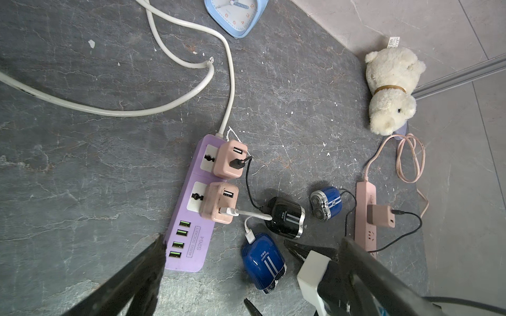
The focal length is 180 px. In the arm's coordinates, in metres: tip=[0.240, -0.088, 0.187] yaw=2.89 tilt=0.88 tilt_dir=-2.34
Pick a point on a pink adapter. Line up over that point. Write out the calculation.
Pink adapter: pixel (217, 202)
Spot straight below the gripper: (191, 223)
Offset right in the image ≈ 0.015 m
Offset up in the image ≈ 0.023 m
Image right, in the arm's axes = (cos(yaw), sin(yaw)) = (cos(2.89), sin(2.89)) = (-0.969, 0.249)
Image up, in the arm's axes = (-sin(yaw), cos(yaw)) = (-0.249, -0.969)
Move = offset right × image right + offset up × image up = 0.015 × (-0.969, 0.249) + 0.023 × (-0.249, -0.969) = (-0.020, -0.019) m
New position = tip + move = (0.240, -0.088) + (-0.020, -0.019) = (0.220, -0.107) m
Length of the move = √((-0.020)² + (-0.019)²) = 0.028 m
Lined up to begin with (within 0.02 m)? 0.028 ≥ 0.02, so no
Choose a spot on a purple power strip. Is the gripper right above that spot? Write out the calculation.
Purple power strip: pixel (191, 237)
Spot straight below the gripper: (191, 223)
Offset right in the image ≈ 0.001 m
Offset up in the image ≈ -0.014 m
Image right, in the arm's axes = (cos(yaw), sin(yaw)) = (cos(2.89), sin(2.89)) = (-0.969, 0.249)
Image up, in the arm's axes = (-sin(yaw), cos(yaw)) = (-0.249, -0.969)
Move = offset right × image right + offset up × image up = 0.001 × (-0.969, 0.249) + (-0.014) × (-0.249, -0.969) = (0.003, 0.014) m
New position = tip + move = (0.240, -0.088) + (0.003, 0.014) = (0.243, -0.074) m
Length of the move = √(0.003² + 0.014²) = 0.014 m
Lined up (within 0.02 m)? 0.014 < 0.02, so yes
